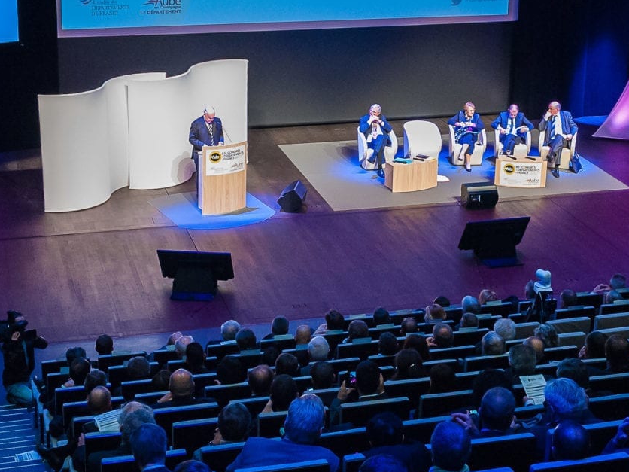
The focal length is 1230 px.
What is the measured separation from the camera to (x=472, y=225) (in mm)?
11491

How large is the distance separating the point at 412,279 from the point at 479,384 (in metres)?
5.26

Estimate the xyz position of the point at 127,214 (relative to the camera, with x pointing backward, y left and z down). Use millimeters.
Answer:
(-13093, 1986, -227)

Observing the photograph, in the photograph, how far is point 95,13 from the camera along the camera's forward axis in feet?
48.3

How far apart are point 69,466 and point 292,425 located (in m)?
2.04

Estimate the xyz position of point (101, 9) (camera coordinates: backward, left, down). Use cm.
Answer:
(-1473, 257, -274)

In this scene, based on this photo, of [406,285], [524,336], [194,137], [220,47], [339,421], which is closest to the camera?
[339,421]

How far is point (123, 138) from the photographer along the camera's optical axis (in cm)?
1372

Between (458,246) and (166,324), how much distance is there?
3.26m

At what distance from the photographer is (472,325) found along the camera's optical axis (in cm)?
843

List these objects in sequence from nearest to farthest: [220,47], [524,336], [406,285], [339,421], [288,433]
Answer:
[288,433] < [339,421] < [524,336] < [406,285] < [220,47]

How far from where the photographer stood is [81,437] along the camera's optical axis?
6.12 metres

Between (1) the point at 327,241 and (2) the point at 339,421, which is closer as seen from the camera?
(2) the point at 339,421

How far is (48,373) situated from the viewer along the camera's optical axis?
7.91 m

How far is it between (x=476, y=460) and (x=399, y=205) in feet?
28.7

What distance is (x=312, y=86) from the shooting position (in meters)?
16.5

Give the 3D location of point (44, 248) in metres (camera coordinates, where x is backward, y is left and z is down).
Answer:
(-12.08, 2.64, 0.12)

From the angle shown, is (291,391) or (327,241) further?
(327,241)

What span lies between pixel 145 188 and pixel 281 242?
234 cm

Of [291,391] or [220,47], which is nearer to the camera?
[291,391]

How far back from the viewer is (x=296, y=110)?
54.2ft

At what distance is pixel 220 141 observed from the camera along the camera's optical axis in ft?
43.7

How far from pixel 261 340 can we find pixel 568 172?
292 inches
